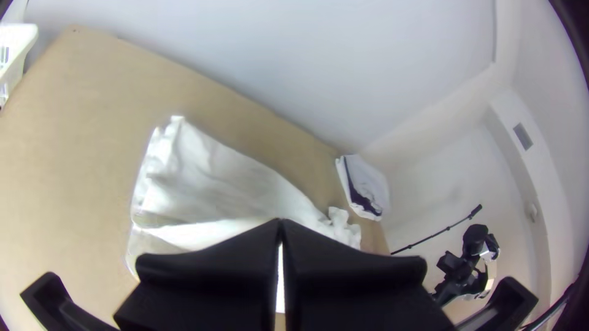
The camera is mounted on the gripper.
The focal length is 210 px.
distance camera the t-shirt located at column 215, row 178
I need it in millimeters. 320
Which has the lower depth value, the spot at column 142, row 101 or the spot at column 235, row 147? spot at column 142, row 101
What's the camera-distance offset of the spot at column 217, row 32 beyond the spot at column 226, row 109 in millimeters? 71
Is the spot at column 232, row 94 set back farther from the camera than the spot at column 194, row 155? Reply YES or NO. YES
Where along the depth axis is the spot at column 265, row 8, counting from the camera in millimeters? 469
